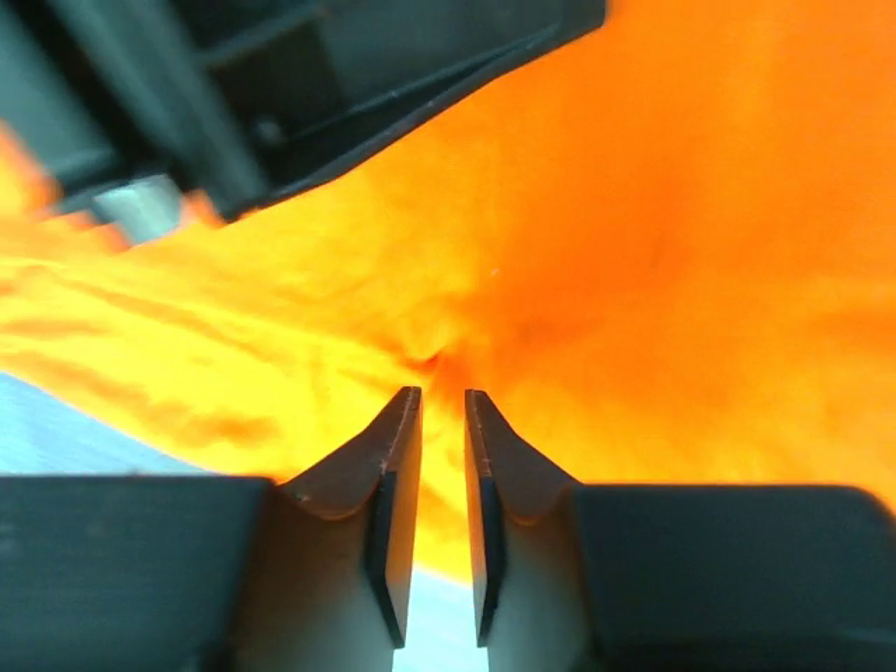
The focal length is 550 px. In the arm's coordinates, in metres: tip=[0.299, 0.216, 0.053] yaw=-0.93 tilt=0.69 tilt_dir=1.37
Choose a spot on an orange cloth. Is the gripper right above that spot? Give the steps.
Orange cloth: pixel (636, 244)
Going straight down, the gripper lands at: (481, 366)
Error right in the image ≈ 0.041 m
Error up in the image ≈ 0.043 m
Image right, in the arm's axes = (cos(yaw), sin(yaw)) = (cos(-0.93), sin(-0.93)) = (0.598, -0.802)
Image up, in the arm's axes = (-sin(yaw), cos(yaw)) = (0.802, 0.598)
Move = error right · image right + error up · image up = 0.041 · (0.598, -0.802) + 0.043 · (0.802, 0.598) = (0.059, -0.007) m
Goal = tip + move = (0.299, 0.216) + (0.059, -0.007) = (0.358, 0.209) m
Length of the move = √(0.059² + (-0.007)²) = 0.059 m
Lined up (within 0.02 m)? 0.059 ≥ 0.02, so no
